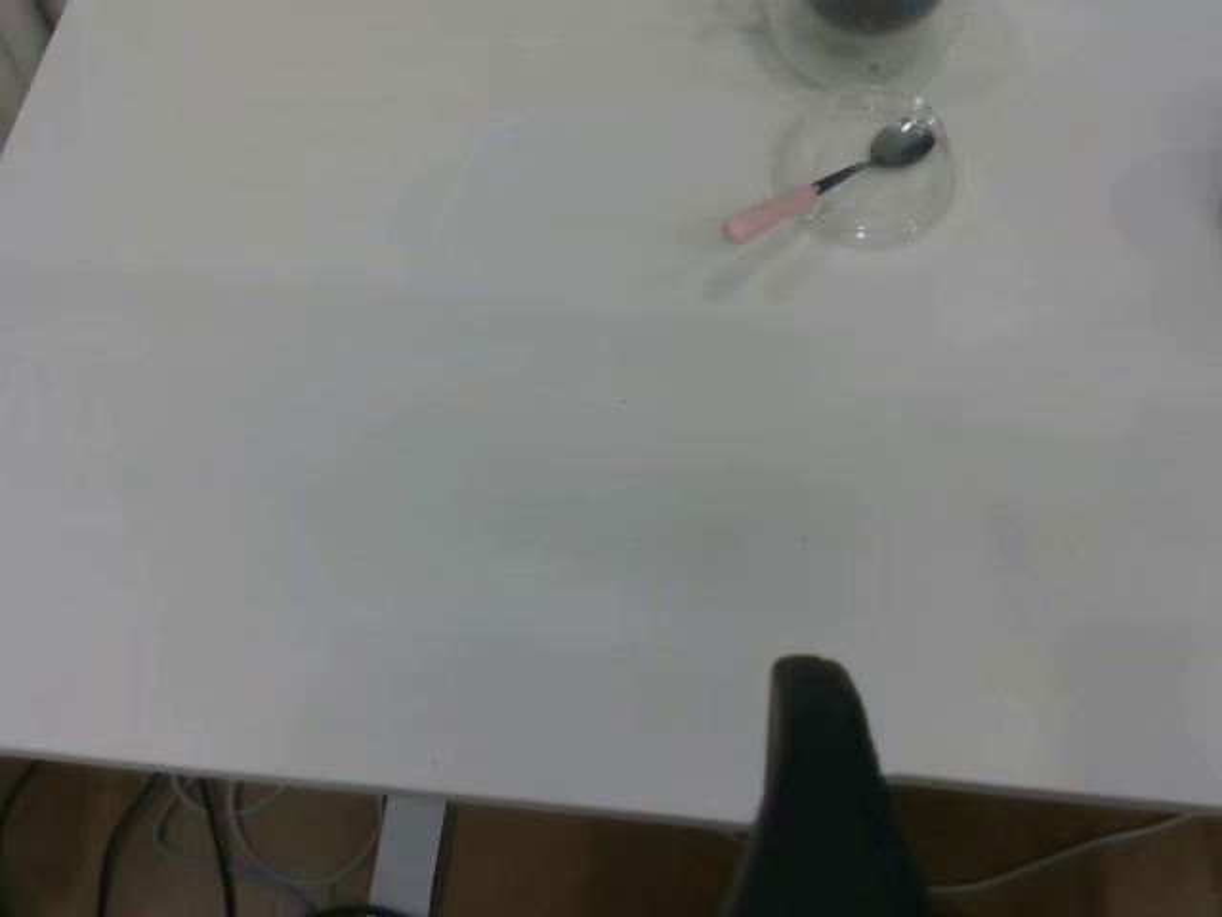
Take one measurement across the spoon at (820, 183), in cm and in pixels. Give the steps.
Physical span: about 11.8 cm
Edge pixels: (722, 233), (930, 129)
Span in pixels = sqrt((930 - 722)^2 + (233 - 129)^2) = 233 px
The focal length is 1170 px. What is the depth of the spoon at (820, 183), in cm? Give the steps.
Distance from the camera = focal length * physical span / span in pixels = 1170 * 11.8 / 233 = 59.3 cm
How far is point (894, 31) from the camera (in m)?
0.587
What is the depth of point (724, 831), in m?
0.092
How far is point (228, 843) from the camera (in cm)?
126.8
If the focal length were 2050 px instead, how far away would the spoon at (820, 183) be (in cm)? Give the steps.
Distance from the camera = focal length * physical span / span in pixels = 2050 * 11.8 / 233 = 103.8 cm
